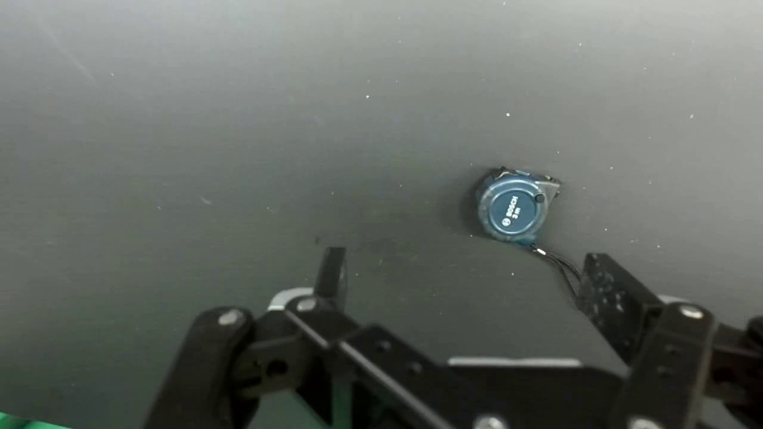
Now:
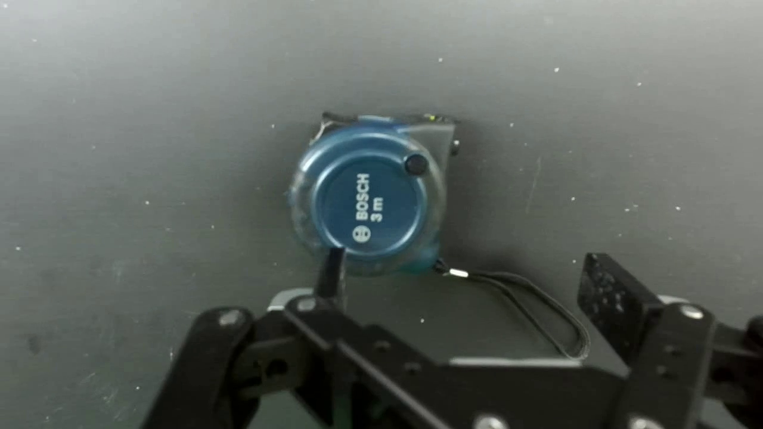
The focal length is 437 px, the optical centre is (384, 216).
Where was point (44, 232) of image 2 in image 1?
[348, 187]
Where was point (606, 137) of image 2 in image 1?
[629, 204]
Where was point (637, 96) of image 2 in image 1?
[648, 188]
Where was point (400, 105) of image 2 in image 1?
[534, 167]
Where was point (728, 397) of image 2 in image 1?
on the gripper
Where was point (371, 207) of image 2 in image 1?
[514, 211]
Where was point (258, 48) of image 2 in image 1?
[477, 130]
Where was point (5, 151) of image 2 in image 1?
[348, 149]
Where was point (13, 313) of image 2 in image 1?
[316, 222]
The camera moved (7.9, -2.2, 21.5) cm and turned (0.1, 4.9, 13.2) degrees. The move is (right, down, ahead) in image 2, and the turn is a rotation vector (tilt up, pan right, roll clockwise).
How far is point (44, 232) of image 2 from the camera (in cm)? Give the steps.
In image 1: (348, 187)
Lens distortion: small
Without the rotation = (348, 187) rotated by (-0.1, -4.9, -13.2) degrees = (305, 201)
Parallax in x = 305 − 44 = 261 px
Pixels from centre = 305 − 384 = -79 px
Depth = (focal length × move right − pixels from centre × move ahead) ÷ parallax = (437 × 7.9 − (-79) × 21.5) ÷ 261 = (3452.3 − (-1698.5)) ÷ 261 = 5150.8 ÷ 261 = 19.7 cm
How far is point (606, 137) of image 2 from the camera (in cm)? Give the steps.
In image 1: (629, 204)
Lens distortion: small
Without the rotation = (629, 204) rotated by (-0.1, -4.9, -13.2) degrees = (574, 156)
Parallax in x = 574 − 606 = -32 px
Pixels from centre = 574 − 384 = 190 px
Depth = (focal length × move right − pixels from centre × move ahead) ÷ parallax = (437 × 7.9 − 190 × 21.5) ÷ (-32) = (3452.3 − 4085) ÷ (-32) = -632.7 ÷ (-32) = 19.8 cm
